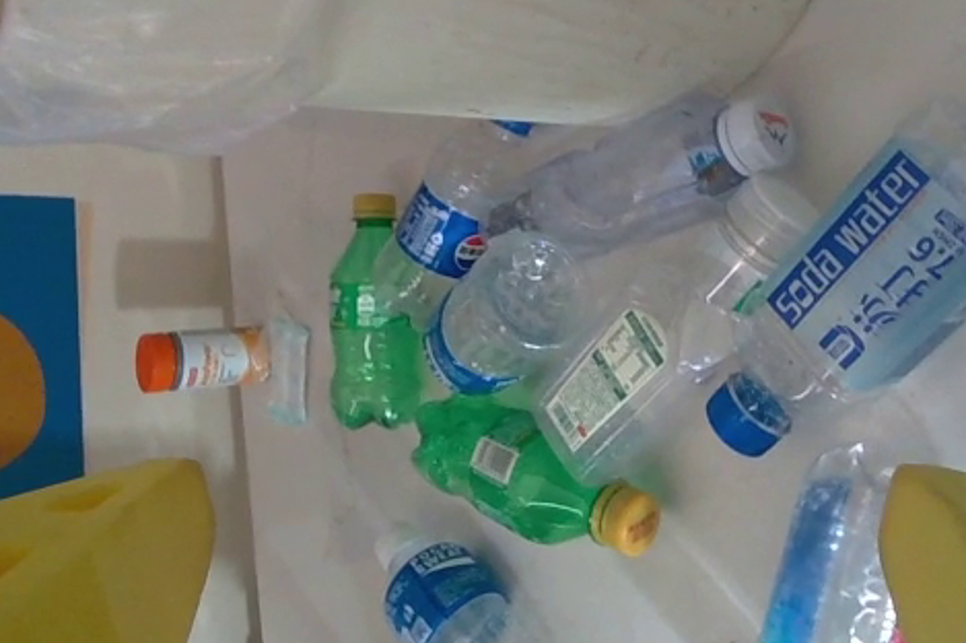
A shout from the camera bounces off each object. Which of the bottle at <483, 450> or the orange-capped jar sends its echo back slower?
Options: the bottle | the orange-capped jar
Answer:
the orange-capped jar
If someone pokes the left side of the bottle at <483, 450> from the camera's perspective, does it slide closer or farther with respect to the orange-capped jar?
Options: closer | farther
Answer:
farther
Would it be false to say the orange-capped jar is to the left of the bottle at <483, 450> from the camera's view?
Options: no | yes
Answer:
no
Does the bottle at <483, 450> fall short of being as far from the camera as the orange-capped jar?
Options: yes | no
Answer:
yes
